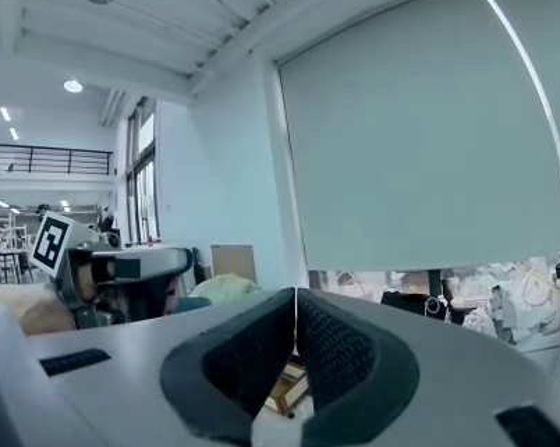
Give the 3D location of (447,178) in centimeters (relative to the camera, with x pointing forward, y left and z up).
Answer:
(91.7, -91.1, 21.6)

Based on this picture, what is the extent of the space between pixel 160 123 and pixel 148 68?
1.189m

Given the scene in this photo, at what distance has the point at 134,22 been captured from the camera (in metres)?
1.043

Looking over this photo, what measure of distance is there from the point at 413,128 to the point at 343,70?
650mm

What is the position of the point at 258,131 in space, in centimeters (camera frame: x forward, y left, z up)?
(147.2, 17.1, 68.5)

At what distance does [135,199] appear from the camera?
4552 mm

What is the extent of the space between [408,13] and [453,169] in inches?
42.69

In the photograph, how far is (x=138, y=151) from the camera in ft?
13.909

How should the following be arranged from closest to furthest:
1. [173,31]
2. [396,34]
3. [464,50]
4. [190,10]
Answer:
[464,50] < [396,34] < [190,10] < [173,31]

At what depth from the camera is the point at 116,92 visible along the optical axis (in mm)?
3939

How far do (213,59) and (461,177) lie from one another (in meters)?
2.247

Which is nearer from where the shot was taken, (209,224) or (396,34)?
(396,34)

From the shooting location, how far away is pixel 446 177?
920 millimetres

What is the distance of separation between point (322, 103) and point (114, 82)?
195.0cm

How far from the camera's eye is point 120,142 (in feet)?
15.919

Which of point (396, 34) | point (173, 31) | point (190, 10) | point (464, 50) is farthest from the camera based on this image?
point (173, 31)

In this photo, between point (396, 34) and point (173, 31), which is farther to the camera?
point (173, 31)

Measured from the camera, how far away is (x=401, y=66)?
928mm

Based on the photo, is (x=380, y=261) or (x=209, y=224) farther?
(x=209, y=224)

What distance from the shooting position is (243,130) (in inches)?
62.26

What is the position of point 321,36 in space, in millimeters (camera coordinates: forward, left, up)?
(1193, -291, 1408)

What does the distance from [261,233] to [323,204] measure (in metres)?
0.513

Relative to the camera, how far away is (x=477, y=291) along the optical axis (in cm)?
106.9
